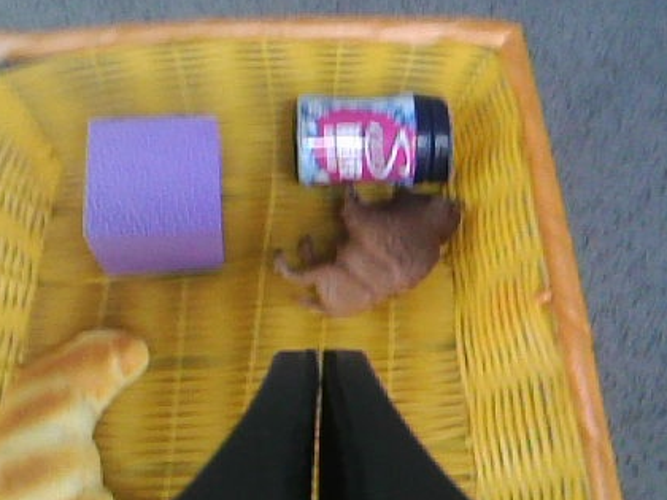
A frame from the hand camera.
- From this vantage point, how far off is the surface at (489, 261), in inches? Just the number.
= 15.1
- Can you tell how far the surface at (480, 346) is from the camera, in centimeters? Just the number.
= 37.7
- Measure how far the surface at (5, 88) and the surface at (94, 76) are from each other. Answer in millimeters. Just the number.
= 44
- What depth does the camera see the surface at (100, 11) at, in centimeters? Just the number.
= 48.0
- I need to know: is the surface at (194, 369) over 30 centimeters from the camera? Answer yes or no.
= yes
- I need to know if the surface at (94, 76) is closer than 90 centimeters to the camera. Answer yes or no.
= yes
